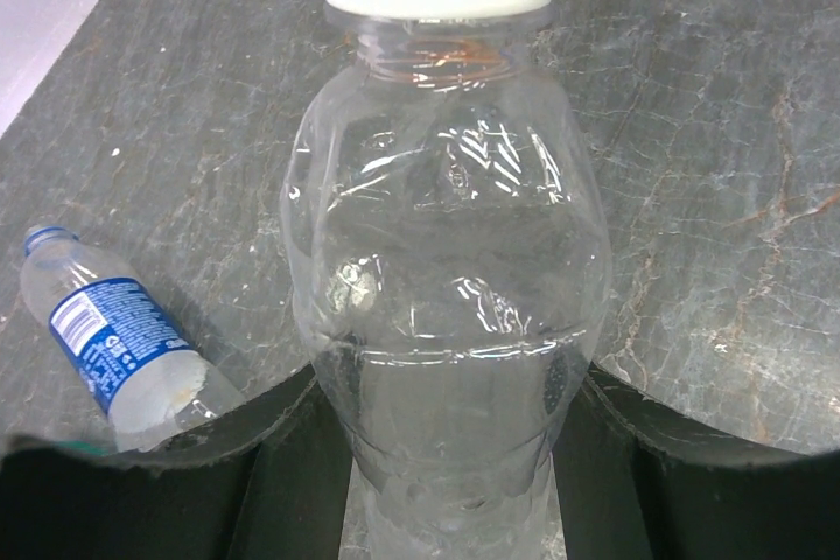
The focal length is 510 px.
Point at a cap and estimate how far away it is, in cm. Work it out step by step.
Location: (43, 233)
Edge pixels: (25, 243), (66, 230)
Size in the image = sqrt((66 - 25)^2 + (243 - 230)^2) = 43 px
True size: about 2.9 cm
Depth = focal length * true size / size in the image = 510 * 2.9 / 43 = 34.4 cm
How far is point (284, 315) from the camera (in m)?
0.317
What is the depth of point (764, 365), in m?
0.231
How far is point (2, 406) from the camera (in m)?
0.370
